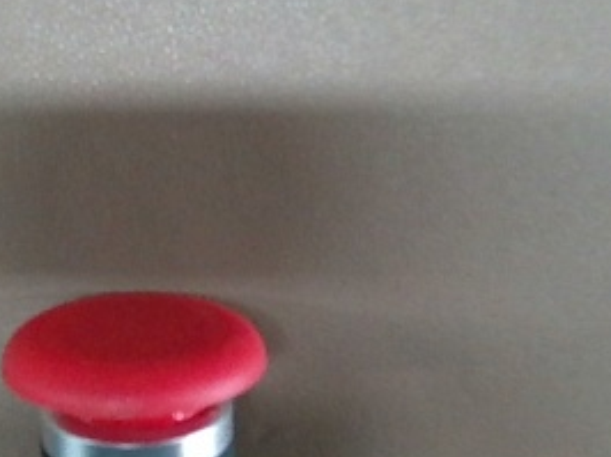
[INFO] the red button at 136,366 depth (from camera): 13 cm.
